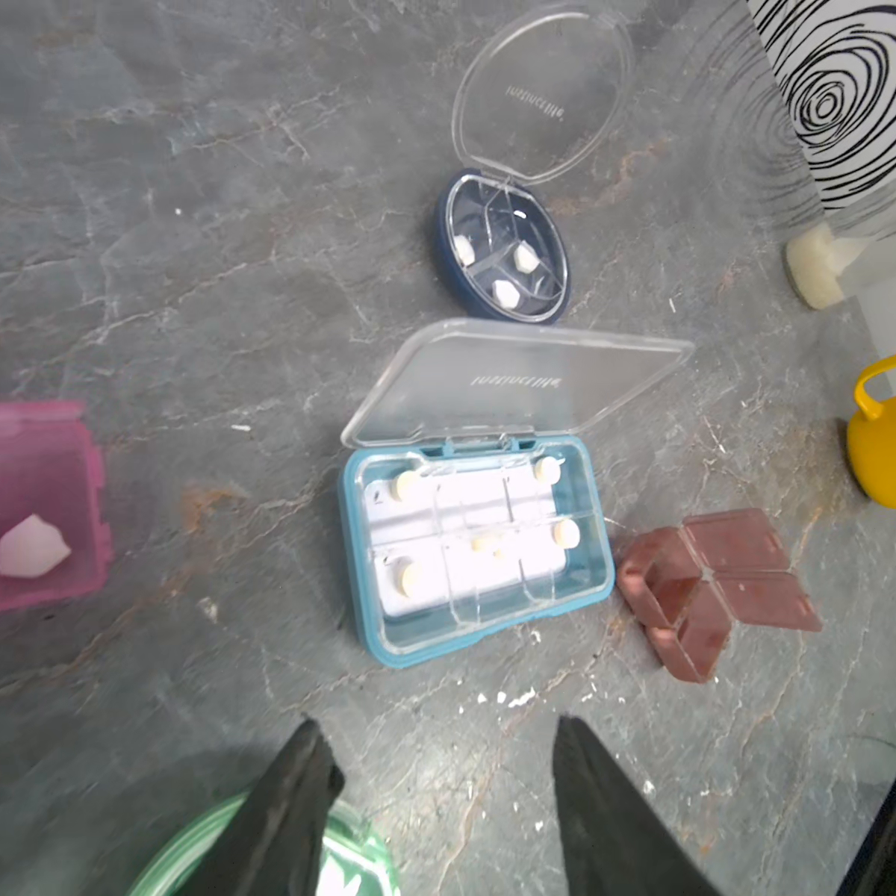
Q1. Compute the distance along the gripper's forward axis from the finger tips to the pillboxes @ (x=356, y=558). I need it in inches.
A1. 2.5

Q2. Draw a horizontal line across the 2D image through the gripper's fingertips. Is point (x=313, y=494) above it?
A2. yes

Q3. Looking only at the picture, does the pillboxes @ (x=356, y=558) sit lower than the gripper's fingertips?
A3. no

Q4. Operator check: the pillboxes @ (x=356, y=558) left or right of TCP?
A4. left

